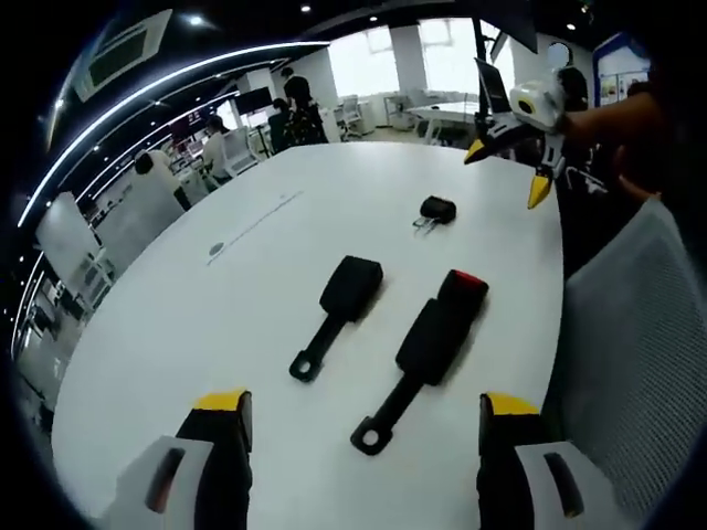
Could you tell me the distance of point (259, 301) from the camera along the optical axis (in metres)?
0.306

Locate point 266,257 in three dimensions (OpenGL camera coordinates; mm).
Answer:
(-167, 42, -374)

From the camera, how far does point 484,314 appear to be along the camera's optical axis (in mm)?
237

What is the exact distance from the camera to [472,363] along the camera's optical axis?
0.203 meters

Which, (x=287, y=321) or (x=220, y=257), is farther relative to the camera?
(x=220, y=257)

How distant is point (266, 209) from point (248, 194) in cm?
19.1

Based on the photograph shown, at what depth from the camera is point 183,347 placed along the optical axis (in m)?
0.270

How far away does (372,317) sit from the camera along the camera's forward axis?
0.856ft

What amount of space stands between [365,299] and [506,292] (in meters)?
0.174

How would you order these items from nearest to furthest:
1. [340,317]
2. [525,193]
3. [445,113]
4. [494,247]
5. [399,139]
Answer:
[340,317]
[494,247]
[525,193]
[445,113]
[399,139]

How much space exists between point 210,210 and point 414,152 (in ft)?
2.252

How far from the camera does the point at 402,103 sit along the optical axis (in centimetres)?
323.6

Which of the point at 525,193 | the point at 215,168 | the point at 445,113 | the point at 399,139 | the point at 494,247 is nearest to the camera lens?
the point at 494,247

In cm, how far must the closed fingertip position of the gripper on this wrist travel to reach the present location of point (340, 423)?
10.3

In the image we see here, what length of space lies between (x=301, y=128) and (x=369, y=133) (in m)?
1.884

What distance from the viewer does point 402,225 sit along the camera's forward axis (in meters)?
0.369

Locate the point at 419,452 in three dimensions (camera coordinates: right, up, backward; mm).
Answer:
(46, -144, -157)

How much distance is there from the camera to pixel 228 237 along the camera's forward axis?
18.07 inches

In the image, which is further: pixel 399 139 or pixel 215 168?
pixel 399 139

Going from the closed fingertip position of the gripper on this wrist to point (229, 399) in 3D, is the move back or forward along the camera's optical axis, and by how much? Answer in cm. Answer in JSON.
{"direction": "back", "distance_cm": 3.5}

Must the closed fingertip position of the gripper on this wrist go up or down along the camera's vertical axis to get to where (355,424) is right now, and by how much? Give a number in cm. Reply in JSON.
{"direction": "down", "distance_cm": 7.0}

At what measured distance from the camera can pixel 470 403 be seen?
0.581ft

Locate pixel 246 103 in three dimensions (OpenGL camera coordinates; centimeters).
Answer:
(-187.7, 285.6, -256.0)

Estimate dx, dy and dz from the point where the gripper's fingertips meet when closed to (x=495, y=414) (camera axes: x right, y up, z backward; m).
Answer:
(0.051, 0.003, 0.040)

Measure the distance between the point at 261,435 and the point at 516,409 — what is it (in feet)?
0.733

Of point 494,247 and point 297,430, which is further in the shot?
point 494,247

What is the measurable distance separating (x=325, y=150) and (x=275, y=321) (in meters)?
0.772
